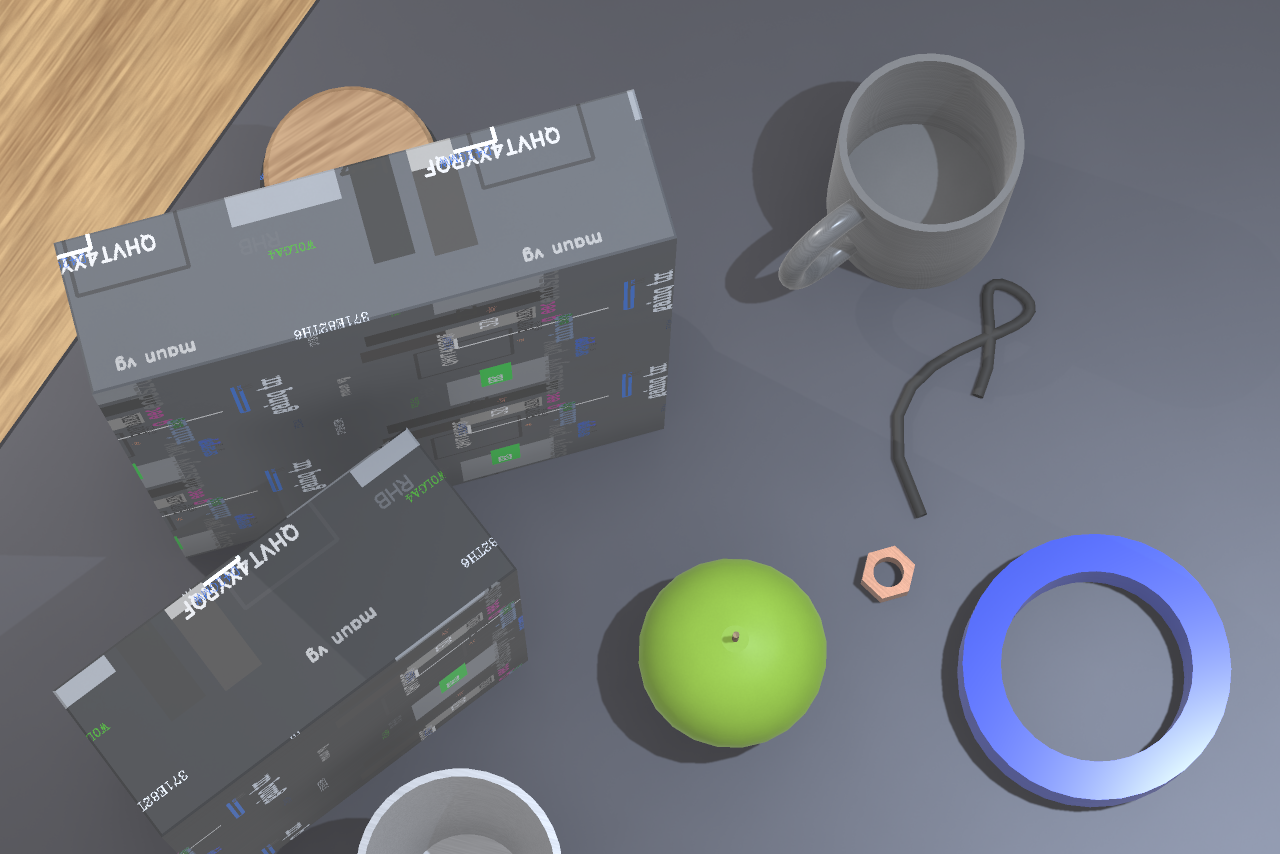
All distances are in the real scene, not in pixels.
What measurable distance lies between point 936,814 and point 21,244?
1081 mm

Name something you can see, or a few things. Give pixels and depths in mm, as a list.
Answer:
- box (384, 318): 1302 mm

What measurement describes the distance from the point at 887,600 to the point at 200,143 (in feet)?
3.345

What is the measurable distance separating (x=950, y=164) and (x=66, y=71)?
3.350 feet

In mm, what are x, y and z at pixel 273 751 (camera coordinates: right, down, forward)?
(-127, 112, 1361)

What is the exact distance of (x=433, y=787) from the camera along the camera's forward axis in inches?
58.29

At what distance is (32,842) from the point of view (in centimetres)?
155.8

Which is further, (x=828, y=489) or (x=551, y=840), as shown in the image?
(x=828, y=489)

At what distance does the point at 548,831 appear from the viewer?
1468 millimetres

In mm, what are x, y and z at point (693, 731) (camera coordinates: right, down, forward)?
(21, 118, 1527)

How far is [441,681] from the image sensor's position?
1.474m

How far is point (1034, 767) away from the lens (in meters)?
1.544

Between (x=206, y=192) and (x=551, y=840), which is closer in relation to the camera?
(x=551, y=840)

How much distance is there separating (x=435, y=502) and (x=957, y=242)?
27.5 cm

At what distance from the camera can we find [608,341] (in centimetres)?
142.2

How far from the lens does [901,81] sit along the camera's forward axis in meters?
1.559

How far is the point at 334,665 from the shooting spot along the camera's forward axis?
1367 millimetres
